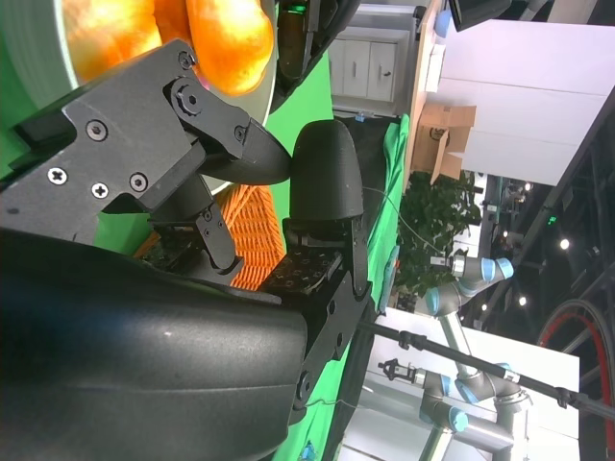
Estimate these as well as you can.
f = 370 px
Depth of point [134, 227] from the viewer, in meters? 0.33 m.
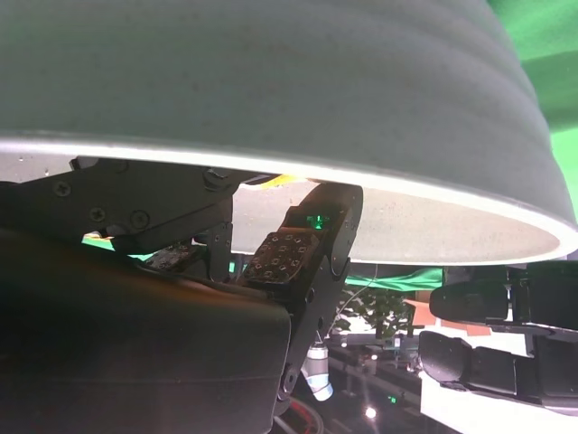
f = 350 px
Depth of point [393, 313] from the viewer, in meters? 4.36 m.
